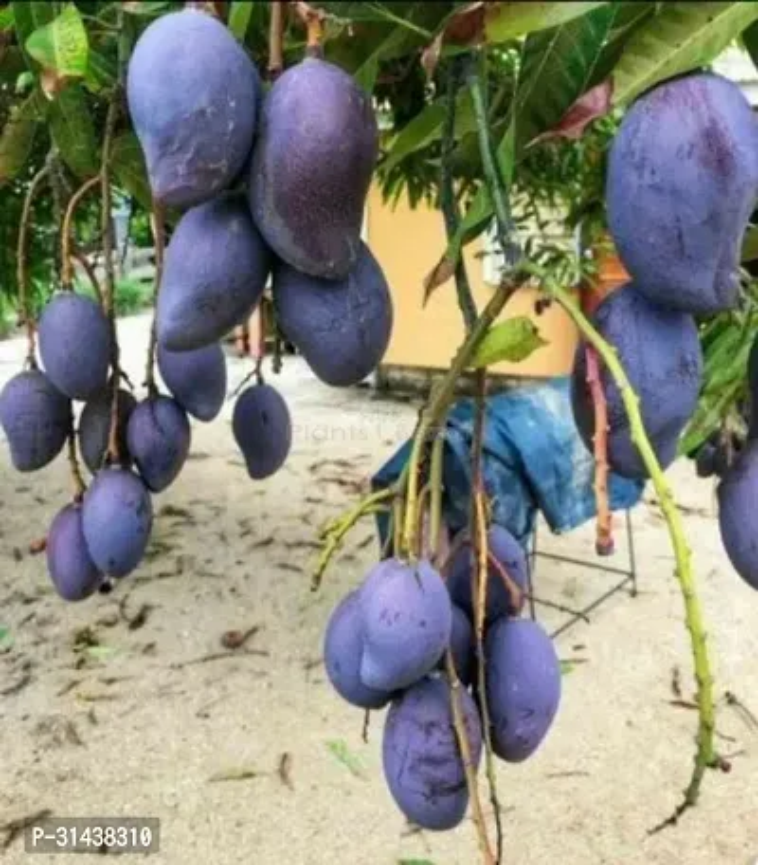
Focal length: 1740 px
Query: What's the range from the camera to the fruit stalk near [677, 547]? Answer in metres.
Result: 1.05 metres.
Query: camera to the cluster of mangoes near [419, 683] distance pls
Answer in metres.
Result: 1.32 metres.
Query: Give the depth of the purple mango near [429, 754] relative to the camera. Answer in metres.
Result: 1.31 metres.
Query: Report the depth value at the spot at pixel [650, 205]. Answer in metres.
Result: 1.14 metres.
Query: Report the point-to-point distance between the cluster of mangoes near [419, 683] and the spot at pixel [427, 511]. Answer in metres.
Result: 0.14 metres.
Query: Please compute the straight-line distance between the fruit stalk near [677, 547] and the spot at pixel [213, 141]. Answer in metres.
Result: 0.40 metres.
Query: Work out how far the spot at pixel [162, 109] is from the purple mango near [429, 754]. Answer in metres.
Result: 0.52 metres.
